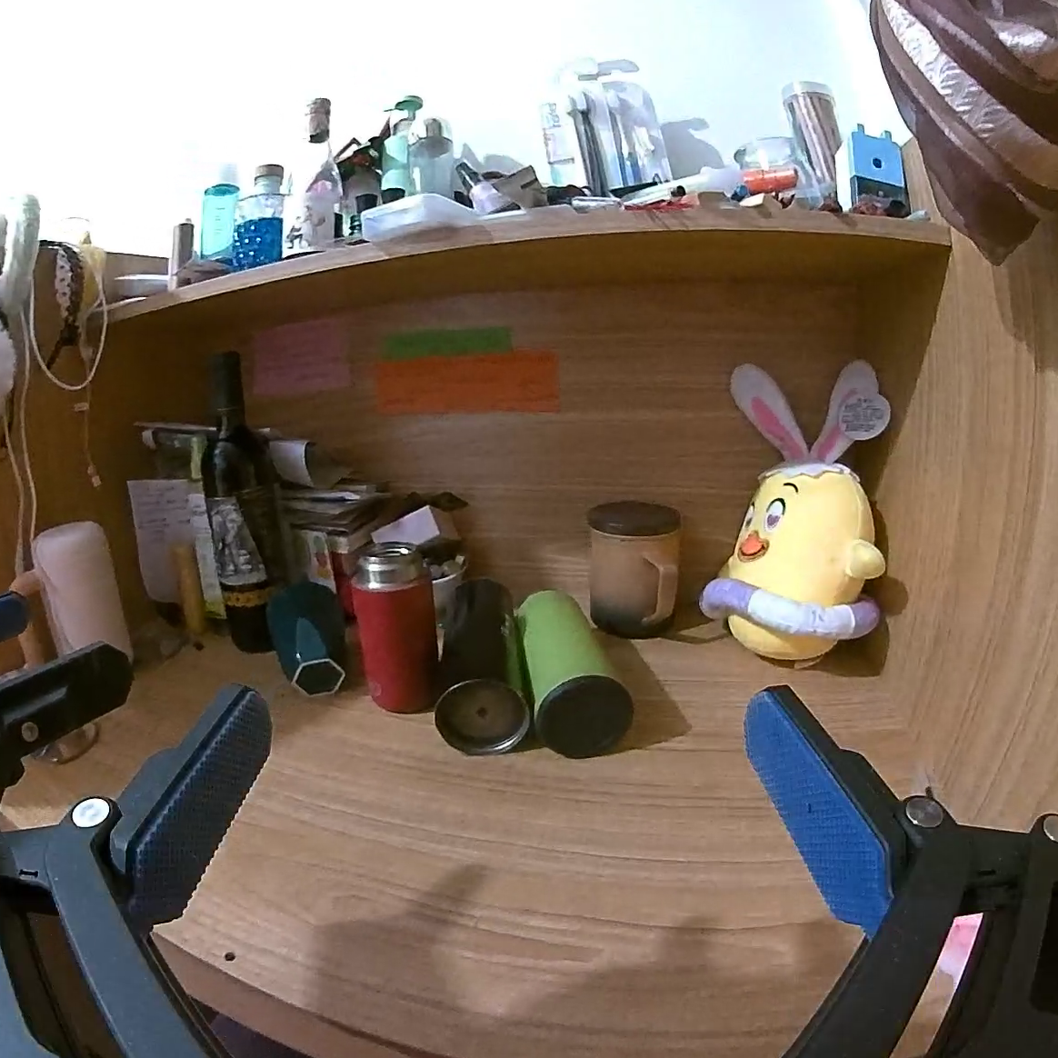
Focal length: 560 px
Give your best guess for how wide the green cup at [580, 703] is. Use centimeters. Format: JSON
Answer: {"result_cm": 5.8}
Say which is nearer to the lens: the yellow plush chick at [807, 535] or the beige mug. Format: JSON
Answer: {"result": "yellow plush chick"}
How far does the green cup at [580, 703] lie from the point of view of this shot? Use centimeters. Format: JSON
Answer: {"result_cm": 35.8}
